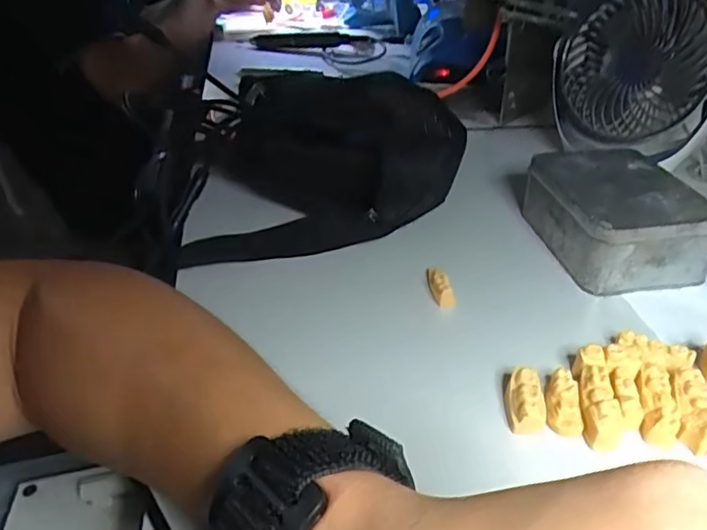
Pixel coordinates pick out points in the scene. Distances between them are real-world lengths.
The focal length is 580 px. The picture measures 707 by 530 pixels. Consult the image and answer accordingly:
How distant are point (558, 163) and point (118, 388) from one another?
0.33 metres

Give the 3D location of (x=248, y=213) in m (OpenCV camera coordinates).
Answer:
(-0.080, -0.040, 0.449)

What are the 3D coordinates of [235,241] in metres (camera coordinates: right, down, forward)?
(-0.085, -0.017, 0.424)

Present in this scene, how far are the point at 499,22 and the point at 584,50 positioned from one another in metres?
0.12

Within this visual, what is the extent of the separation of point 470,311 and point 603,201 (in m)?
0.14

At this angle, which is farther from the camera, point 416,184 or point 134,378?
point 416,184

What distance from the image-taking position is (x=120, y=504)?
12.88 inches

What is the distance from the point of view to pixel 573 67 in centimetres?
51.8

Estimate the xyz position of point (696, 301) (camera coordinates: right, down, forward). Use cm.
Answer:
(22.8, 2.4, 36.9)

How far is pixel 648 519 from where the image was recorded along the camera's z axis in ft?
0.34

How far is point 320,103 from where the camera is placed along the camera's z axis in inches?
19.55

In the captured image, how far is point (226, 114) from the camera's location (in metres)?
0.49

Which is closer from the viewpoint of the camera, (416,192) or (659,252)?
(659,252)

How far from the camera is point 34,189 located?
1122 mm

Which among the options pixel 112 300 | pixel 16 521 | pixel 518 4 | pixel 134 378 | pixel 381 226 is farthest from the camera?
pixel 518 4

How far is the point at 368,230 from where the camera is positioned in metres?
0.42

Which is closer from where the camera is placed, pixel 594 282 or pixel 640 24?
pixel 594 282

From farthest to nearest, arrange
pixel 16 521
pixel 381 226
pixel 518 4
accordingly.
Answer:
1. pixel 518 4
2. pixel 381 226
3. pixel 16 521

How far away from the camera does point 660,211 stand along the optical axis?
35.9 centimetres

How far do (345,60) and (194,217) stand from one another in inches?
19.80

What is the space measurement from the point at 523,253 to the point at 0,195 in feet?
3.53

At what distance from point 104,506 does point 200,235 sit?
18.5 cm

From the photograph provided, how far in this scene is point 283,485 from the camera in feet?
0.50
